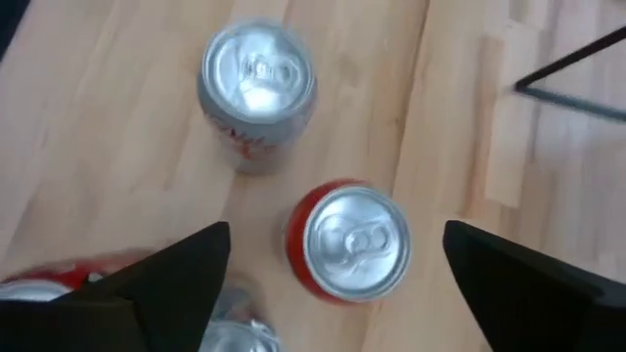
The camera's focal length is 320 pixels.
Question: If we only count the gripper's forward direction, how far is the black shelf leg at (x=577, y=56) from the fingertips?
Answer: ~0.198 metres.

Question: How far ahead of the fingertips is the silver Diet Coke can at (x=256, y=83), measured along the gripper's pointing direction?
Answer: ~0.061 metres.

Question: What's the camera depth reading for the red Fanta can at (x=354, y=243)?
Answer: ~0.143 metres.

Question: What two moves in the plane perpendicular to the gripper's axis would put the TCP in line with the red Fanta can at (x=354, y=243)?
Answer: 0.009 metres right / 0.022 metres down.

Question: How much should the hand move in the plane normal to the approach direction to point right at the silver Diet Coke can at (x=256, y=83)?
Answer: 0.036 metres left / 0.045 metres up.

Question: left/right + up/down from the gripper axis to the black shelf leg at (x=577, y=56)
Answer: 0.222 metres right / 0.059 metres up.

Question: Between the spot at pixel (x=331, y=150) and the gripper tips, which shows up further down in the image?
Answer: The gripper tips.

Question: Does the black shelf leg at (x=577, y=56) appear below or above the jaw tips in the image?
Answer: Above.

